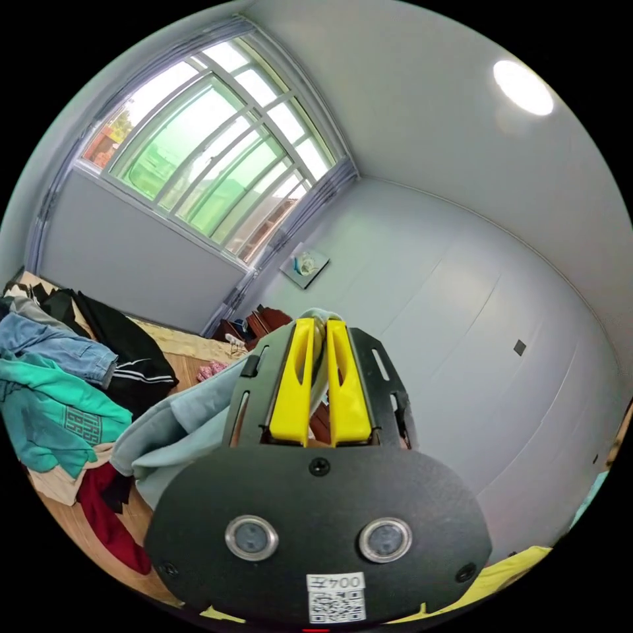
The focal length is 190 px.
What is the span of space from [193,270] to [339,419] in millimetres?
2562

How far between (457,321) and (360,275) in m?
1.163

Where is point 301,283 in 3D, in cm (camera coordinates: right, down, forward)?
(-23.9, -53.8, 250.5)

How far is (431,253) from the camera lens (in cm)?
170.7

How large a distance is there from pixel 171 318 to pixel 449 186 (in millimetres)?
3903

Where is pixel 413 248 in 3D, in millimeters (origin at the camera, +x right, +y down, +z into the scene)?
(1064, -825, 1833)

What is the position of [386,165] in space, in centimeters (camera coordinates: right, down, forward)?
(96.3, -223.3, 196.4)

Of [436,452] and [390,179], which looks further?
[390,179]

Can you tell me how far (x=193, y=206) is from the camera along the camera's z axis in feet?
5.087

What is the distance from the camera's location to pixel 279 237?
2.623m

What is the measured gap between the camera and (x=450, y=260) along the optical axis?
5.176 feet

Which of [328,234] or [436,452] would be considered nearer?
[436,452]

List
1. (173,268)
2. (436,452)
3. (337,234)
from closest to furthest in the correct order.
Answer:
(436,452), (173,268), (337,234)

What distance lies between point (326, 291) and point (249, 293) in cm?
135.6

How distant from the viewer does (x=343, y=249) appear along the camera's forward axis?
2.327 m

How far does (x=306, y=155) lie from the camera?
2021mm

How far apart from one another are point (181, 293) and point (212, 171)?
151.9cm

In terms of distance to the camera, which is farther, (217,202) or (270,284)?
(270,284)

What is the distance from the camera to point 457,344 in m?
1.374

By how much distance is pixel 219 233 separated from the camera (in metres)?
2.039

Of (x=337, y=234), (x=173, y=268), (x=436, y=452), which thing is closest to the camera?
(x=436, y=452)

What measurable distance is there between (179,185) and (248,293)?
1.881 meters

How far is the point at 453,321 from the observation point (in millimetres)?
1441
